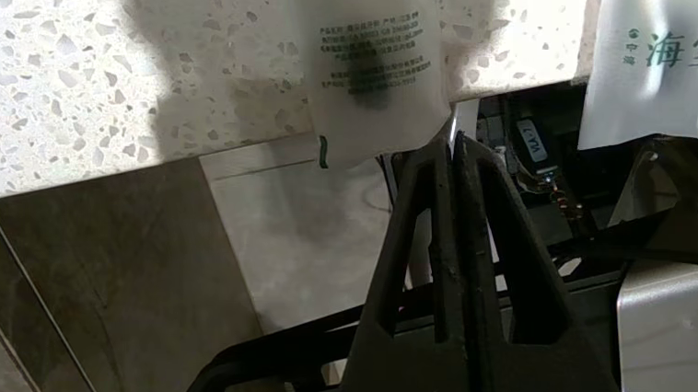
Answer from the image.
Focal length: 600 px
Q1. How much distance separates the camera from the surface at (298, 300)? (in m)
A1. 1.344m

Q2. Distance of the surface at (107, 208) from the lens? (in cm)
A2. 76.9cm

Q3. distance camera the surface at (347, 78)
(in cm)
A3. 14.3cm

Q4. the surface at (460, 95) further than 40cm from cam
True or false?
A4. false

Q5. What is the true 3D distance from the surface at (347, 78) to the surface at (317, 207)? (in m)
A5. 1.096m

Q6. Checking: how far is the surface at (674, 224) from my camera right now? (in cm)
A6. 30.9cm

